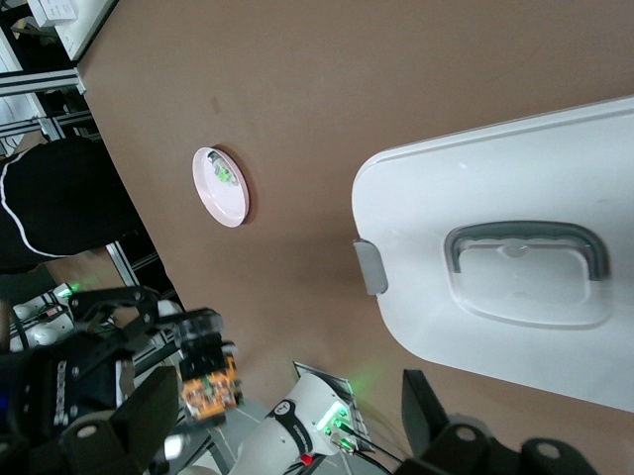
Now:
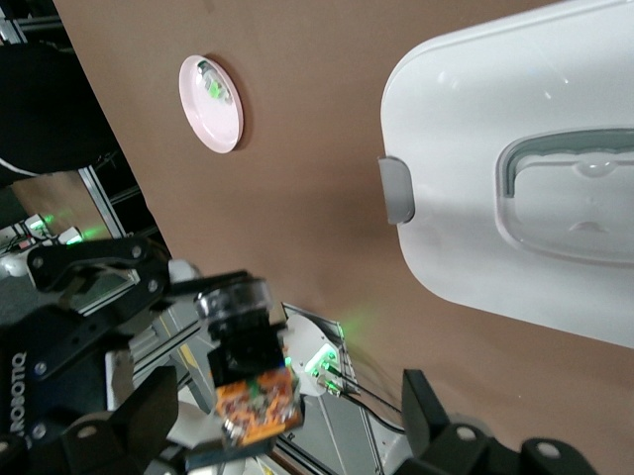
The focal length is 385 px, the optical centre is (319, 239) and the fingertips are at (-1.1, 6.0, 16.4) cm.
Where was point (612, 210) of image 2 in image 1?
[534, 282]
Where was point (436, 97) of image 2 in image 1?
[392, 195]
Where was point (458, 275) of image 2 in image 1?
[430, 338]
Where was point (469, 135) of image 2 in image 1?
[419, 224]
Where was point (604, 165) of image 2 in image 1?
[521, 248]
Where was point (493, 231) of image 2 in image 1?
[450, 300]
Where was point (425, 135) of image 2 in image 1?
[387, 223]
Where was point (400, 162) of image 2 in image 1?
[371, 245]
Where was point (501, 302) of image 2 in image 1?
[467, 360]
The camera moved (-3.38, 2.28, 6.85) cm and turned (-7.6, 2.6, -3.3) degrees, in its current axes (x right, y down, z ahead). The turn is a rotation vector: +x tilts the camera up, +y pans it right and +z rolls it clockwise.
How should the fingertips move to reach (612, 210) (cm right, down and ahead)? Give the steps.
Match in image 1: (534, 282)
Lens distortion: small
Corrected for the turn = (534, 282) rotated by (7.6, -2.6, 3.3) degrees = (509, 242)
Disparity in x = 509 - 612 = -103 px
Pixels from centre = 509 - 319 = 190 px
Depth = (focal length · move right - pixels from centre · move ahead) / disparity = (385 · (-3.38) - 190 · 6.85) / (-103) = (-1301.3 - 1301.5) / (-103) = -2602.8 / (-103) = 25.3 cm
Right of the camera ≈ 19.6 cm
Down from the camera ≈ -1.9 cm
Offset = (right, down, depth) - fingertips = (19.6, -1.9, 25.3) - (-1.1, 6.0, 16.4) = (20.7, -7.9, 8.9) cm
Is that point where the fingertips would close? no
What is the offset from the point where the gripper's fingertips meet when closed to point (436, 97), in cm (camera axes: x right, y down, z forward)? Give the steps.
Match in image 1: (392, 195)
Lens distortion: small
Corrected for the turn = (392, 195) rotated by (7.6, -2.6, 3.3) degrees = (379, 147)
Disparity in x = 379 - 436 = -57 px
Pixels from centre = 379 - 319 = 60 px
Depth = (focal length · move right - pixels from centre · move ahead) / disparity = (385 · (-3.38) - 60 · 6.85) / (-57) = (-1301.3 - 411) / (-57) = -1712.3 / (-57) = 30.0 cm
Right of the camera = (x - centre x) · depth / focal length = (436 - 319) · 30.0 / 385 = 9.1 cm
Down from the camera = (y - centre y) · depth / focal length = (97 - 239) · 30.0 / 385 = -11.1 cm
Offset = (right, down, depth) - fingertips = (9.1, -11.1, 30.0) - (-1.1, 6.0, 16.4) = (10.2, -17.1, 13.6) cm
Is that point where the fingertips would close? no
